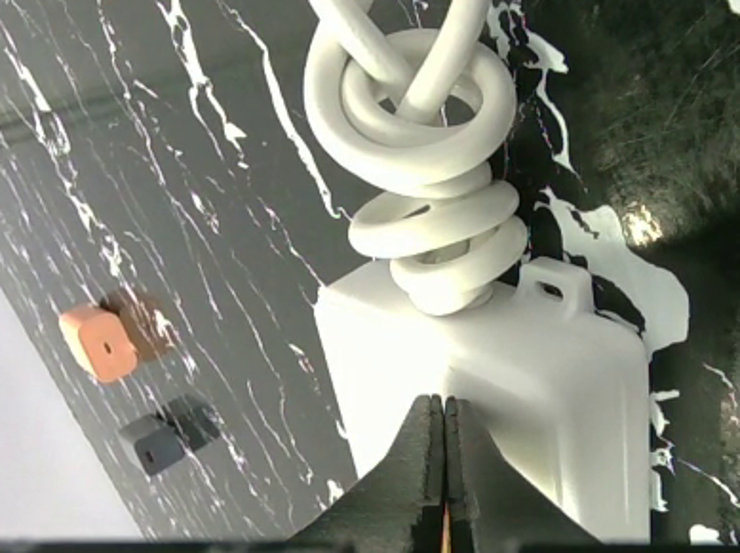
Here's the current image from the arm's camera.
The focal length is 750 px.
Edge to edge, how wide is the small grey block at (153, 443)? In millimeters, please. 31 millimeters
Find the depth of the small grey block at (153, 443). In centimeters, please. 48.3 centimeters
